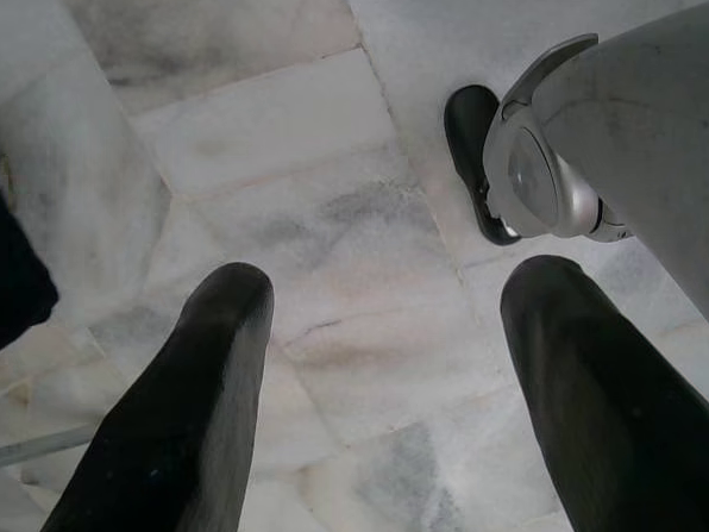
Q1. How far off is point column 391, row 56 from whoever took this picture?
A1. 21.8 inches

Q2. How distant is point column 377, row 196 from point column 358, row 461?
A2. 16.5 inches

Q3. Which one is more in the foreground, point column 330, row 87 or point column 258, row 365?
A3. point column 258, row 365

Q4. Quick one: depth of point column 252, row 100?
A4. 22.5 inches

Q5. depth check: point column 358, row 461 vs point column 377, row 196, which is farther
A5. point column 358, row 461

